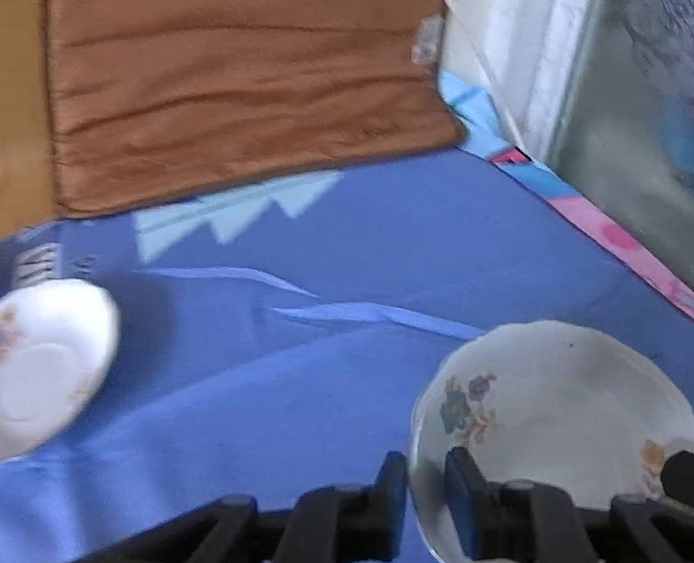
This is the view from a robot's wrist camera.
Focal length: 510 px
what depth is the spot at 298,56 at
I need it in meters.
0.445 meters

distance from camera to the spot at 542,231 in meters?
0.342 meters

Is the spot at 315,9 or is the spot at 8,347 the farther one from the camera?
the spot at 315,9

